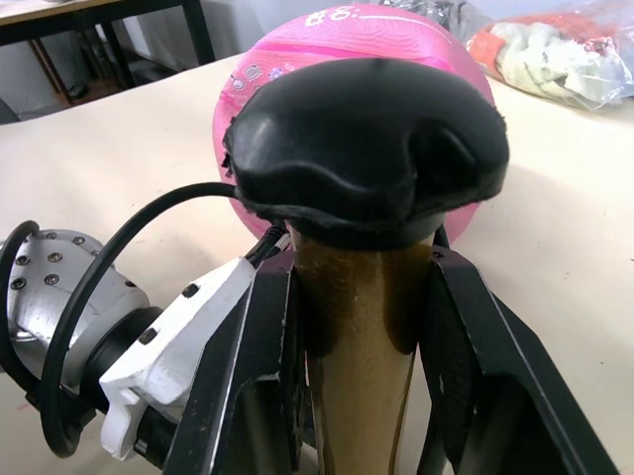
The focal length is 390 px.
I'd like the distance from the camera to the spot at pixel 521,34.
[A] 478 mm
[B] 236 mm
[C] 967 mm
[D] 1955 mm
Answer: [A]
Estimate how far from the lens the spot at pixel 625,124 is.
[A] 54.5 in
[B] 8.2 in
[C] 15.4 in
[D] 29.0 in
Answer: [C]
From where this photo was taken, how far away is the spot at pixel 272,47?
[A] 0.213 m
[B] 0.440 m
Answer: [A]
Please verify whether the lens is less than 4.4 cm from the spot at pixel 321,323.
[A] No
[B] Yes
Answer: [A]
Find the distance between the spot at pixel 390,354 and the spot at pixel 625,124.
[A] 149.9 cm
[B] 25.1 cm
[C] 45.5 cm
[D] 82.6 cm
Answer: [C]
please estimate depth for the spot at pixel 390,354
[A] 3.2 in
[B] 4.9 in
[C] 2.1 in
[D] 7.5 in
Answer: [A]
